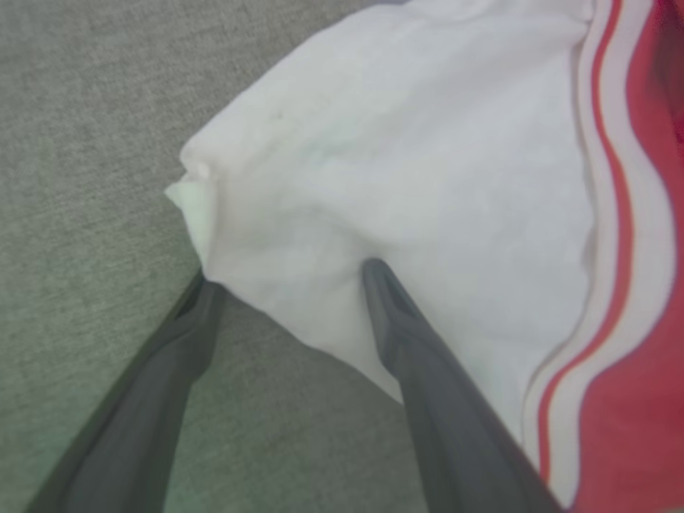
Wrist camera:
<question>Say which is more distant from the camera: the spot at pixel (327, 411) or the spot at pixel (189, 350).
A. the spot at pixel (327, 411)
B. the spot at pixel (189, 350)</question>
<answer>A</answer>
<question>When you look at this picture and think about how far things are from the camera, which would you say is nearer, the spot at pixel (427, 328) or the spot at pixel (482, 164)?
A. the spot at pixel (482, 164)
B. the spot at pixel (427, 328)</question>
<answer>B</answer>
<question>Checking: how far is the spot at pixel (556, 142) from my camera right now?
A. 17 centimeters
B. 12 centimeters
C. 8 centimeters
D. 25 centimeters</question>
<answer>B</answer>
